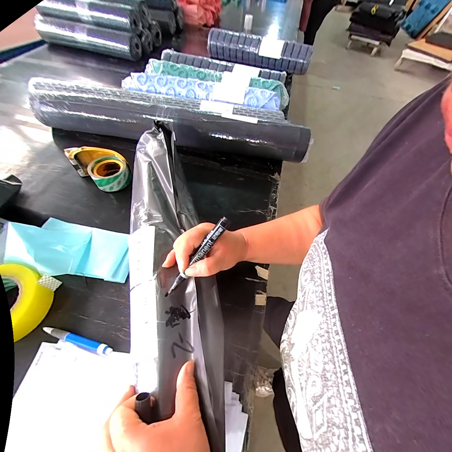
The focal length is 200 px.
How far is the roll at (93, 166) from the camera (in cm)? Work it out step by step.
Edges: (65, 148), (123, 189)
Physical size parallel to the image plane ~ 18.2 cm
Size in pixels = sqrt((123 - 65)**2 + (189 - 148)**2) = 71 px
Distance from the camera = focal length * physical size / size in pixels = 200 * 18.2 / 71 = 51.3 cm
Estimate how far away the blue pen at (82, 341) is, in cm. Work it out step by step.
Edges: (42, 329), (112, 353)
Physical size parallel to the image plane ~ 12.1 cm
Size in pixels = sqrt((112 - 42)**2 + (353 - 329)**2) = 74 px
Distance from the camera = focal length * physical size / size in pixels = 200 * 12.1 / 74 = 32.7 cm
